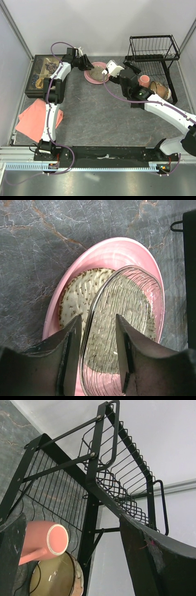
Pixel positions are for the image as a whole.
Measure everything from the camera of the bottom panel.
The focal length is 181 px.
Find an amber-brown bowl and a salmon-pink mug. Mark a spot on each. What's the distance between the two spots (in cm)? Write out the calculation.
Amber-brown bowl: at (57, 582), depth ≈ 39.3 cm
Salmon-pink mug: at (41, 543), depth ≈ 31.9 cm
Gap across the image ≈ 10.9 cm
Depth gap = 39.3 − 31.9 = 7.4 cm
Total distance = √(gap across the image² + depth gap²) = √(10.9² + 7.4²) = 13.2 cm
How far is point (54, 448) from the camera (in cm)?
49.2
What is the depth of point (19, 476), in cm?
39.2
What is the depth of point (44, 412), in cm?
52.7
